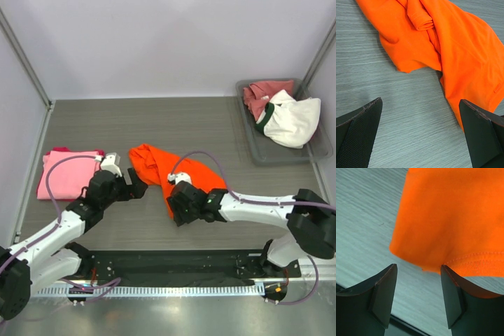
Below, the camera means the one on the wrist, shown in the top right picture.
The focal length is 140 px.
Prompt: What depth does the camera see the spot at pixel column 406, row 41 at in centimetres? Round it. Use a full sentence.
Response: Measured from the camera, the spot at pixel column 406, row 41 is 20 centimetres away.

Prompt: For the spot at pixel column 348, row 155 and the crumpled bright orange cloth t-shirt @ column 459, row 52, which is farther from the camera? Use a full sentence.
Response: Of the spot at pixel column 348, row 155 and the crumpled bright orange cloth t-shirt @ column 459, row 52, the camera is farther from the crumpled bright orange cloth t-shirt @ column 459, row 52.

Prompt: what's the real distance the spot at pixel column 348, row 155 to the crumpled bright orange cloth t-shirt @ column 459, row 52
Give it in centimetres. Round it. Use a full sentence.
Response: A string stretched from the spot at pixel column 348, row 155 to the crumpled bright orange cloth t-shirt @ column 459, row 52 would measure 23 centimetres.

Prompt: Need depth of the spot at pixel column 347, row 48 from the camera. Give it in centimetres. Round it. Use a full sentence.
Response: The z-distance from the camera to the spot at pixel column 347, row 48 is 20 centimetres.

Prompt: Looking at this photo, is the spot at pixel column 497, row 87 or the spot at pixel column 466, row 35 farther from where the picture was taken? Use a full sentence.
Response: Measured from the camera, the farther of the spot at pixel column 497, row 87 and the spot at pixel column 466, row 35 is the spot at pixel column 497, row 87.

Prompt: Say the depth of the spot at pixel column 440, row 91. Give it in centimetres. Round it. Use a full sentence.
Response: The spot at pixel column 440, row 91 appears at a camera distance of 26 centimetres.

